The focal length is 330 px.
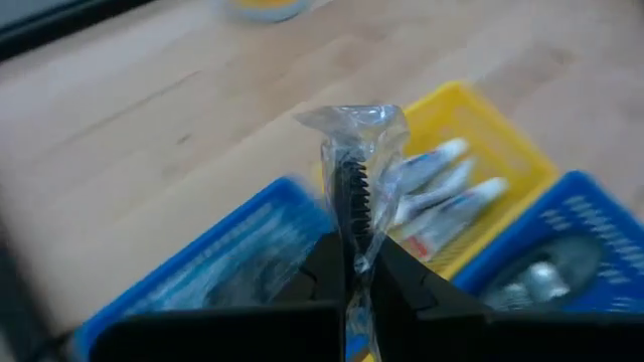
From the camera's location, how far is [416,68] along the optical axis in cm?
34.9

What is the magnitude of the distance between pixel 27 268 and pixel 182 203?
0.115 meters

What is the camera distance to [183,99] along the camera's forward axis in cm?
30.4

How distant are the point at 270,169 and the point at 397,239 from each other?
124 millimetres

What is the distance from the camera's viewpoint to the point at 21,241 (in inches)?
9.55

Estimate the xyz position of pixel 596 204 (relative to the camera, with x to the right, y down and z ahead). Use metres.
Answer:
(0.207, 0.015, 0.246)

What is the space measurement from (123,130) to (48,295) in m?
0.140

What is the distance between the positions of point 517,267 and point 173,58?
1.166 feet

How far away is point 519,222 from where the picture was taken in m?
0.229

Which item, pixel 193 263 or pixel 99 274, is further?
pixel 99 274

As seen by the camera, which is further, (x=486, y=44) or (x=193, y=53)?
(x=486, y=44)

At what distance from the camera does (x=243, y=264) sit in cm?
20.6

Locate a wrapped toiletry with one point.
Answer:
(354,181)

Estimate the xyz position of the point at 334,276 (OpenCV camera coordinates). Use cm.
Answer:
(0.2, 2.0, 7.3)

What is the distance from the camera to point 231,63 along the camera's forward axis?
1.065 feet

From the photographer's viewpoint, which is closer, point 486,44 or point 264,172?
point 264,172

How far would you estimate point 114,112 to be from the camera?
0.291 meters

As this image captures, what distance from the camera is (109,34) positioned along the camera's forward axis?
32.1 centimetres
